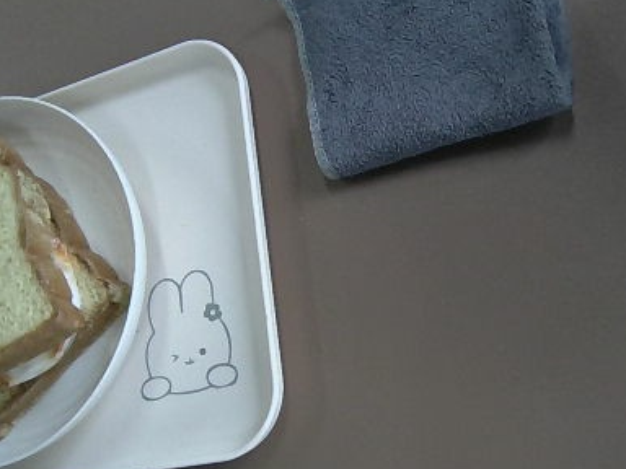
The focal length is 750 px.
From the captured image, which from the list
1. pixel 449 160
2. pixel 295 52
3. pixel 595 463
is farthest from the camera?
pixel 295 52

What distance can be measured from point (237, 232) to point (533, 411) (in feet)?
0.580

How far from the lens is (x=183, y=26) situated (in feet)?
1.451

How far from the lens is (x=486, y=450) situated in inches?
12.55

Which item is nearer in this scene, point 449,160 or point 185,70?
point 449,160

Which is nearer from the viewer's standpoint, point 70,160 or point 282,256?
point 282,256

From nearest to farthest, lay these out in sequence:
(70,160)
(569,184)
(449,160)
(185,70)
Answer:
(569,184)
(449,160)
(185,70)
(70,160)

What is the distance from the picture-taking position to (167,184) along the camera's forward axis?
0.426 meters

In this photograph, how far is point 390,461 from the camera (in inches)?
13.32

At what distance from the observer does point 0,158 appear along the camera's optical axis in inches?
16.36

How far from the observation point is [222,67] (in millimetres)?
419

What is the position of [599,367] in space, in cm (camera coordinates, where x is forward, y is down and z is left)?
(30.3, 5.5, -11.9)

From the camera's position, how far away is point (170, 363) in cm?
40.4

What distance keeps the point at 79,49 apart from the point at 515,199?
0.288 metres

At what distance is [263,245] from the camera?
37.9cm

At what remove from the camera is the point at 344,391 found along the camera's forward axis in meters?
0.356

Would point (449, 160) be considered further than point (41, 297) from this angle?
No

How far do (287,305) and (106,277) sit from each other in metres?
0.103

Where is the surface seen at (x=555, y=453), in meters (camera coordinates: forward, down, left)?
(0.305, 0.092, -0.102)

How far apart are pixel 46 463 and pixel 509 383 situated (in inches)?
10.46

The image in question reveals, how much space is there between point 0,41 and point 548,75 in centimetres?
35.9

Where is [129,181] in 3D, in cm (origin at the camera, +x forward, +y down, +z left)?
(43.8, -2.9, 10.2)

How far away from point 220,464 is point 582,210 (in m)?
0.215
